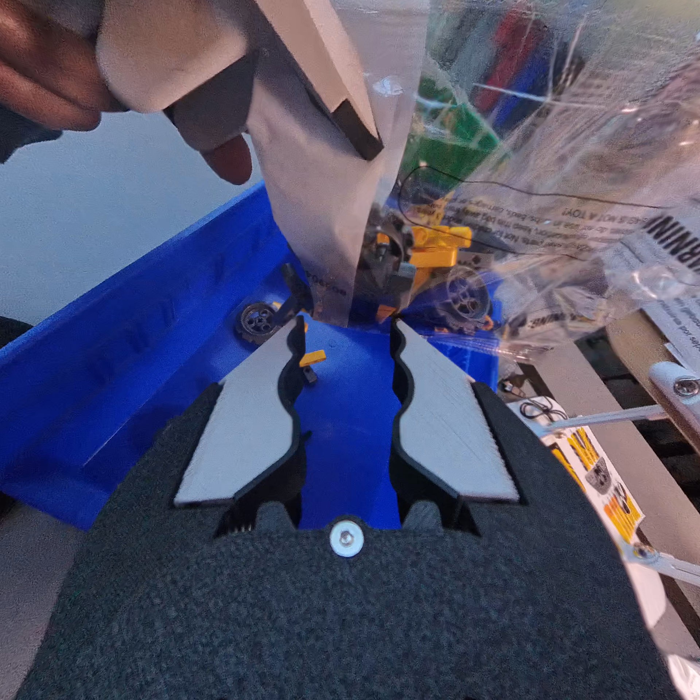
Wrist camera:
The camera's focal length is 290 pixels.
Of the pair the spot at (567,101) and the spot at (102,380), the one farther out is the spot at (102,380).
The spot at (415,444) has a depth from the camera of 7.4 cm.
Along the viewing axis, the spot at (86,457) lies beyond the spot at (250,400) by 8.6 cm.
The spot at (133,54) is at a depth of 7.8 cm.
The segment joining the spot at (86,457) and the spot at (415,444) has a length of 20.2 cm.
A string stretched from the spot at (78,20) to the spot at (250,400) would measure 12.7 cm.
